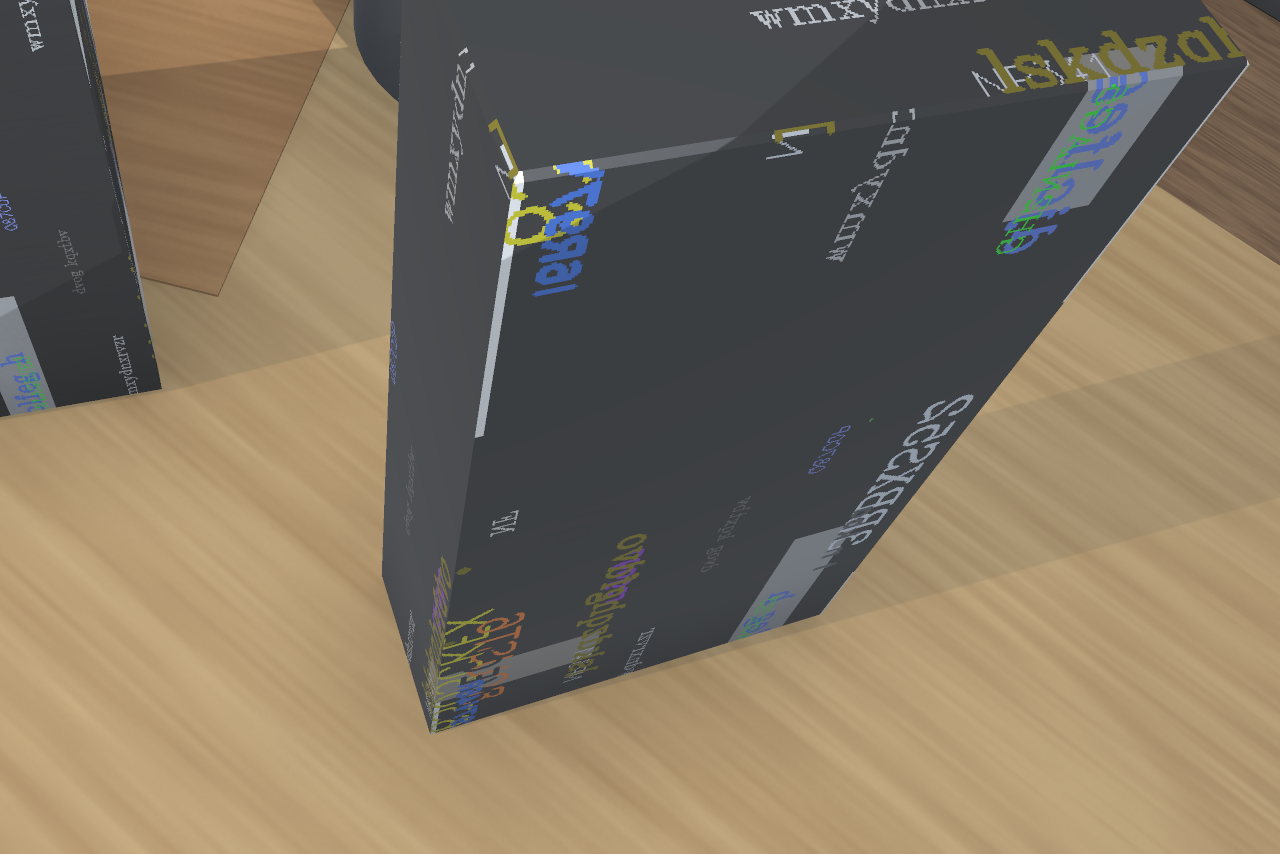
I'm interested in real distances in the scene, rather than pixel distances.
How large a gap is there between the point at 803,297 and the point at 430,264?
0.160 ft

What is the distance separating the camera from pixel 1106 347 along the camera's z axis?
14.21 inches

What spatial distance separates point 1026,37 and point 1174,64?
0.061ft

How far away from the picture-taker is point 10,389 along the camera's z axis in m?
0.279

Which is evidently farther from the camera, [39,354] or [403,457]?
[39,354]

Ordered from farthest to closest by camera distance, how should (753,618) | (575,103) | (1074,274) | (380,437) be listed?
(380,437) → (753,618) → (1074,274) → (575,103)

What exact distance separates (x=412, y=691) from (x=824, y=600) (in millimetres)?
94

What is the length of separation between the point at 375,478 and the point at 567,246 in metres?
0.173

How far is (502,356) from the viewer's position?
0.492 feet

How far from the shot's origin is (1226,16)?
1620 mm

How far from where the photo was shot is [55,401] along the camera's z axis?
28.7 centimetres

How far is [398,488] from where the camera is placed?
23.4cm

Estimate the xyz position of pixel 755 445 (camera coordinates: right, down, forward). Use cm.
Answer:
(1.8, 0.3, 20.0)

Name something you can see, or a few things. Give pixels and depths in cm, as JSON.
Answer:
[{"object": "box", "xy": [725, 296], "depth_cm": 15.7}]

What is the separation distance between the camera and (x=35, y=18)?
0.202 metres

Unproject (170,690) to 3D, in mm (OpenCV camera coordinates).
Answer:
(-97, 54, 263)

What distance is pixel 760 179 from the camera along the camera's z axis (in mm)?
138

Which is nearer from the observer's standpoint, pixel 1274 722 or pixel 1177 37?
pixel 1177 37
